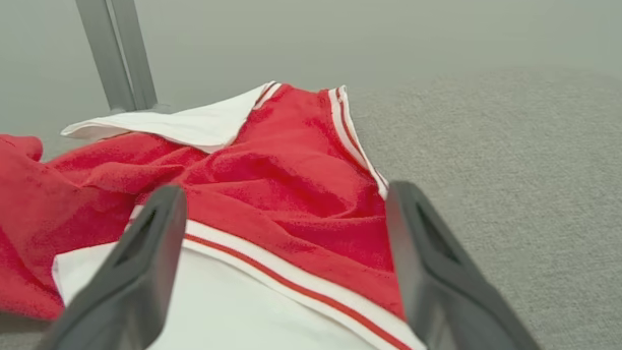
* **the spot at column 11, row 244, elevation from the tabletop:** 1.5 inches
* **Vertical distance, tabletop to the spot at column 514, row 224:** 0.0 inches
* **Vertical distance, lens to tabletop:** 7.6 inches
